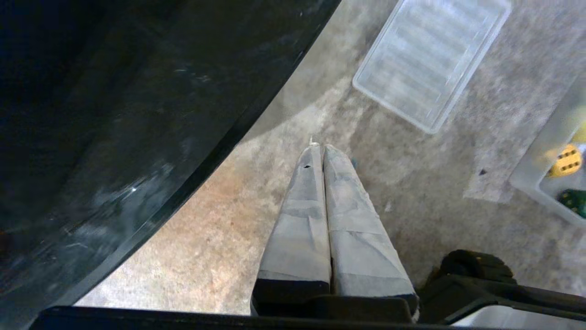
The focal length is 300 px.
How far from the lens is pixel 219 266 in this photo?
565 mm

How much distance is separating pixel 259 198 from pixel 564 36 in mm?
650

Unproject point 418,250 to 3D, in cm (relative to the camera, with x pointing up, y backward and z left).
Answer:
(-15.5, -57.3, -24.2)

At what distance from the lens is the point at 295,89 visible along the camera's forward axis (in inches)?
21.59

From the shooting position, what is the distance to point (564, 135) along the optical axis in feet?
1.641

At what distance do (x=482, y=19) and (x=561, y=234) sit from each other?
44.2cm

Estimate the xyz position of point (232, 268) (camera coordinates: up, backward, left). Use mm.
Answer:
(-189, -566, 115)

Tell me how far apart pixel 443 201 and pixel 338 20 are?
0.396 metres

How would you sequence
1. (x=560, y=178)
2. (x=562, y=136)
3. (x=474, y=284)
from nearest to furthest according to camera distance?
(x=474, y=284) < (x=562, y=136) < (x=560, y=178)

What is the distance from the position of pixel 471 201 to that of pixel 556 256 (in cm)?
20.7

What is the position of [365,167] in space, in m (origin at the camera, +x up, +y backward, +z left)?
(0.003, -0.560, -0.137)

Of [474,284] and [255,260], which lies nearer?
[474,284]

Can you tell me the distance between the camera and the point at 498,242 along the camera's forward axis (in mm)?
575

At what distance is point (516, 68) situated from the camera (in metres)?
0.555

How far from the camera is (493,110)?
0.559m

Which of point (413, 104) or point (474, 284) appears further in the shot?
point (413, 104)

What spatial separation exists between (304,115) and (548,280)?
58.1 centimetres

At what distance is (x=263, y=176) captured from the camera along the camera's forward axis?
556 millimetres

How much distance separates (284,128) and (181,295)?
1.233 feet

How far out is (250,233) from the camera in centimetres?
56.2

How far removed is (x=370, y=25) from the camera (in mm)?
544

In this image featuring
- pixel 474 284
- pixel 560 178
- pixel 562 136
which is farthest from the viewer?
pixel 560 178

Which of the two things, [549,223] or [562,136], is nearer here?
[562,136]
